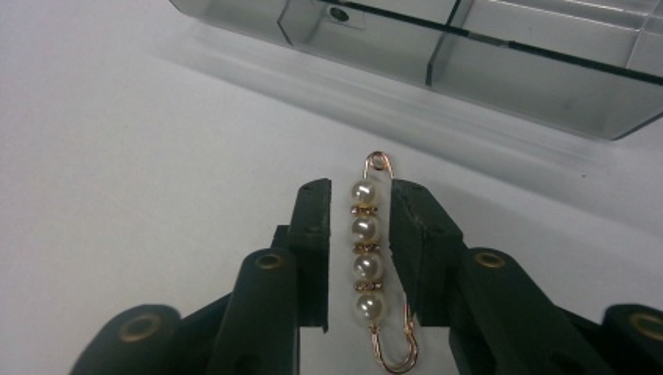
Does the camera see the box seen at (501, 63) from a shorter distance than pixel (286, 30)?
Yep

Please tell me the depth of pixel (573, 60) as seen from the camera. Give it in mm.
79 mm

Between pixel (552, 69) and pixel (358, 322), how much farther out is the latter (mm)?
35 mm

